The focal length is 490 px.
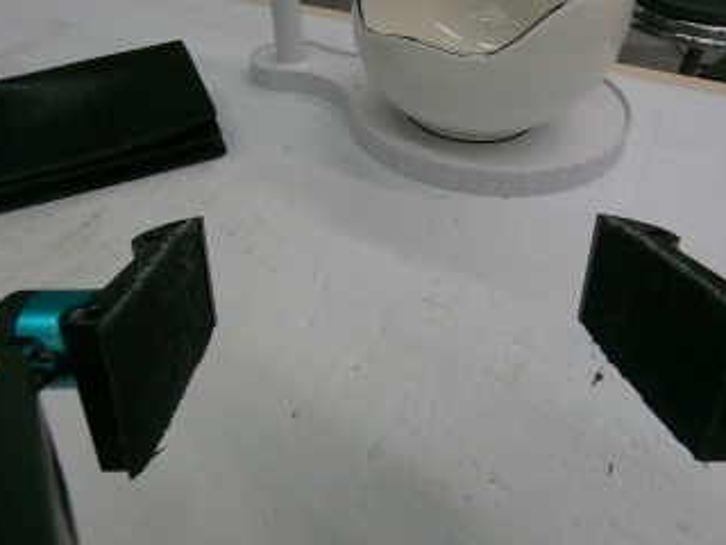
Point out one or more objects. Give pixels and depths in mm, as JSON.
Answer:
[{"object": "white bowl", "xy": [491, 57], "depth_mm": 205}, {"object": "case", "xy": [35, 126], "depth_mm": 277}]

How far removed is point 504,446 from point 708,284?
0.097m

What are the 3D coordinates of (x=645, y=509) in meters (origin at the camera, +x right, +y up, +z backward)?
(0.082, -0.069, -0.144)

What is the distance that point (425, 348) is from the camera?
18.5cm

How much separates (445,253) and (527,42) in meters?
0.093

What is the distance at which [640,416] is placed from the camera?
0.540 ft

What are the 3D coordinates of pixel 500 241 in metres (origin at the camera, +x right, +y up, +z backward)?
(0.063, 0.014, -0.228)

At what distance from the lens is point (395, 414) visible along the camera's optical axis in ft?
0.546

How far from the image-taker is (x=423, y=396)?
6.73 inches

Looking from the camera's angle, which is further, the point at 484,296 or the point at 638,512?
the point at 484,296

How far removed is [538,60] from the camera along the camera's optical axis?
0.677 feet

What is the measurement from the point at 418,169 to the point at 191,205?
118 millimetres

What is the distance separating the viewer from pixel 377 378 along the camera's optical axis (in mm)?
177

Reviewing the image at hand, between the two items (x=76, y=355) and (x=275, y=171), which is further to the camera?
(x=275, y=171)

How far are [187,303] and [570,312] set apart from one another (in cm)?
15.5

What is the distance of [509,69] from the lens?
20.9 cm

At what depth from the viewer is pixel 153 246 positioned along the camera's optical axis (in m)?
0.090

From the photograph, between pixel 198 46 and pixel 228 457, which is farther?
pixel 198 46
